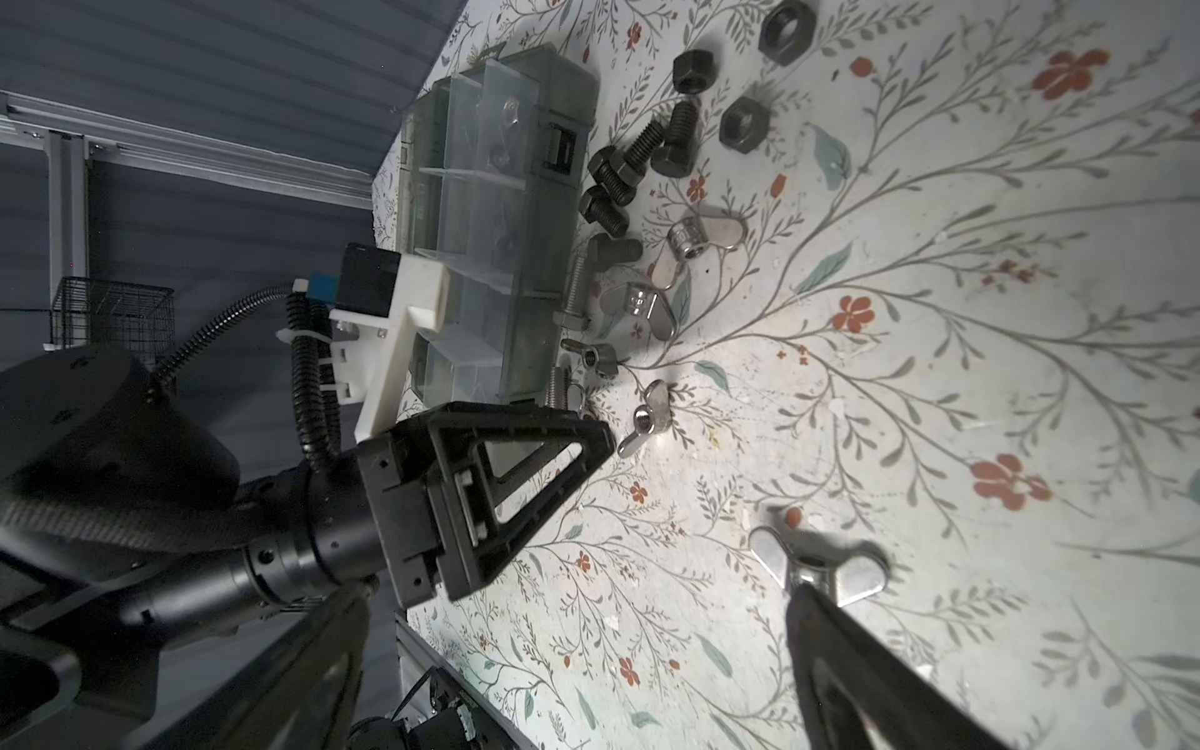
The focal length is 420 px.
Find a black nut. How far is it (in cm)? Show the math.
Pixel: (747, 118)
Edge pixels: (722, 114), (765, 135)
Size in pixels = √((765 - 722)² + (135 - 114)²) = 48 px
Real size ≈ 2.5 cm
Depth = focal length × real size / size in pixels = 420 × 2.5 / 48 = 21.9 cm
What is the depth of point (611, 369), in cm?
28.3
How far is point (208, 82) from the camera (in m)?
0.549
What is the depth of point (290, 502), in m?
0.182
